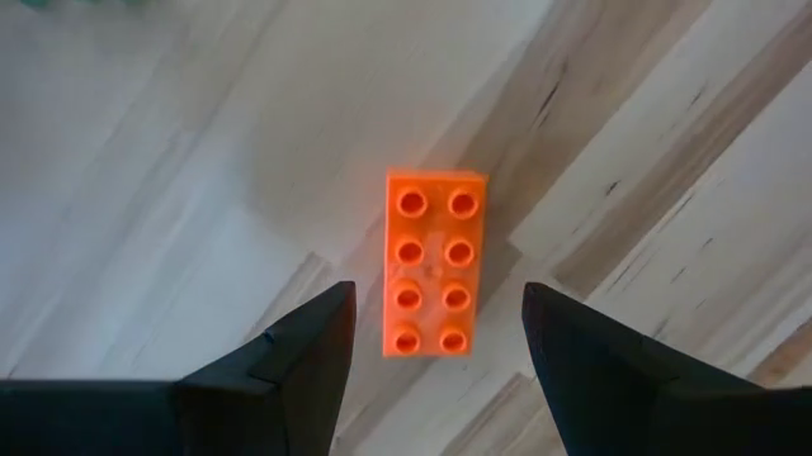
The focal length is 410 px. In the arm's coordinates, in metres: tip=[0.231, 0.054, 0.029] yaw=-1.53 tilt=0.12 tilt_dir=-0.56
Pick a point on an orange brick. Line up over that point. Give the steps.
Orange brick: at (433, 265)
Where the gripper would land: (434, 269)
Offset right in the picture ≈ -0.001 m
Offset up in the picture ≈ 0.001 m
Picture right, in the arm's axes = (cos(yaw), sin(yaw)) = (cos(-1.53), sin(-1.53)) = (0.041, -0.999)
Picture up, in the arm's axes = (-sin(yaw), cos(yaw)) = (0.999, 0.041)
Move = offset right * picture right + offset up * picture up = -0.001 * (0.041, -0.999) + 0.001 * (0.999, 0.041) = (0.001, 0.001) m
Target = tip + move = (0.231, 0.054) + (0.001, 0.001) = (0.232, 0.055) m
Length of the move = sqrt(0.001^2 + 0.001^2) = 0.001 m
Lined up before moving (within 0.02 m)? 0.001 < 0.02, so yes
